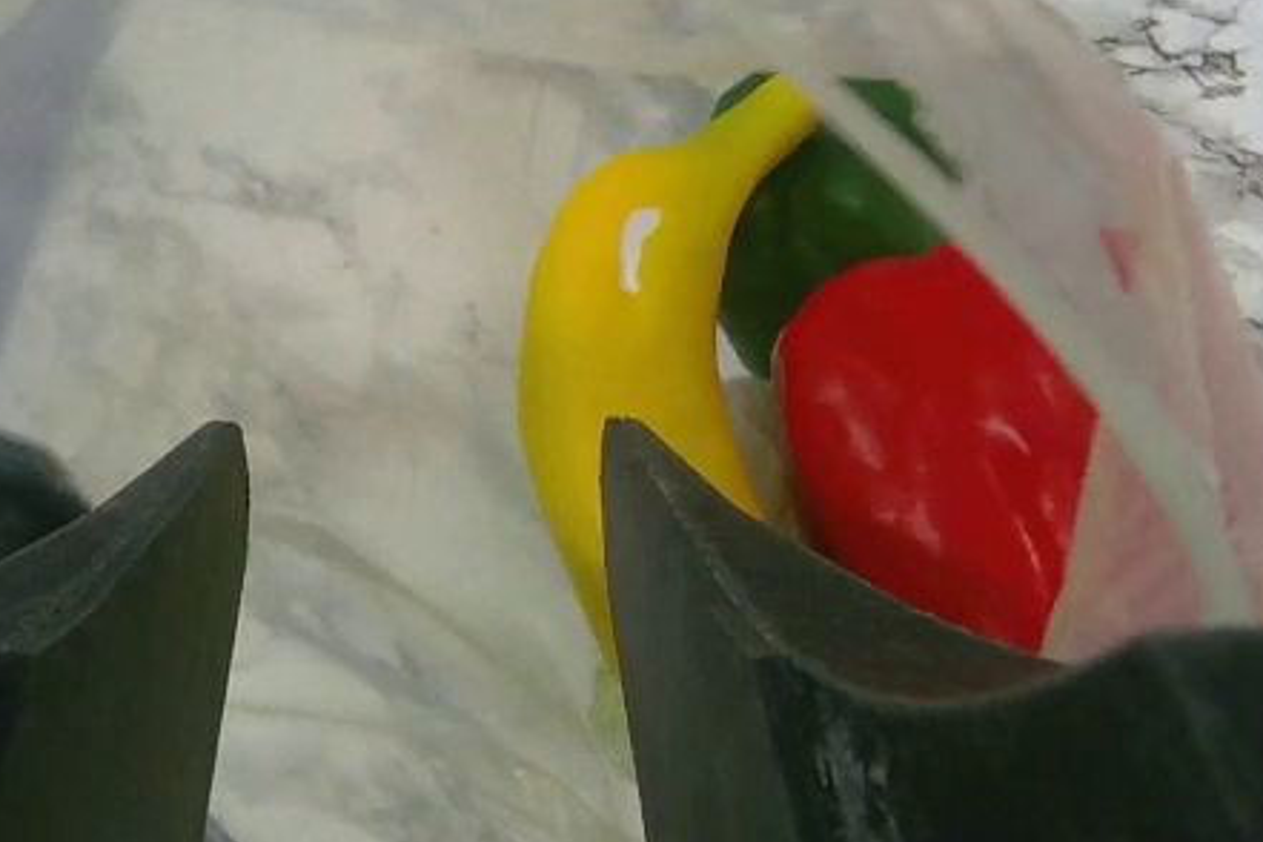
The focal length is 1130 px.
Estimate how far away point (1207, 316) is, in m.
0.256
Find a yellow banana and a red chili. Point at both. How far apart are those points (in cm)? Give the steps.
Yellow banana: pixel (620, 333), depth ≈ 17.6 cm
Red chili: pixel (937, 428), depth ≈ 16.8 cm
Difference in the image plane ≈ 4.9 cm
Depth difference = 17.6 - 16.8 = 0.8 cm
Total distance = sqrt(difference in the image plane^2 + depth difference^2) = sqrt(4.9^2 + 0.8^2) = 5.0 cm
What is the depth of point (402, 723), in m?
0.378
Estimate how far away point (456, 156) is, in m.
0.396
